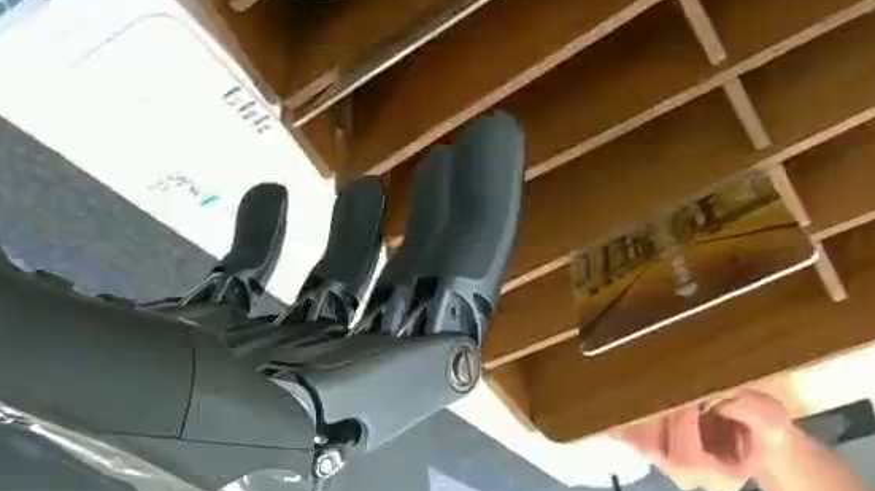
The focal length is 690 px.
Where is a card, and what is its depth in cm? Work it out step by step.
Position in the image: (716, 247)
Edge pixels: (576, 305), (790, 214)
Apparent size = sqrt((790 - 576)**2 + (305 - 214)**2) = 233 px
Actual size ~ 5.2 cm
Depth = focal length * actual size / apparent size = 690 * 5.2 / 233 = 15.4 cm
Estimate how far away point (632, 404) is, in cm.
20.7
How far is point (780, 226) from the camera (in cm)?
15.1
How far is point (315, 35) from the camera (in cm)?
19.4
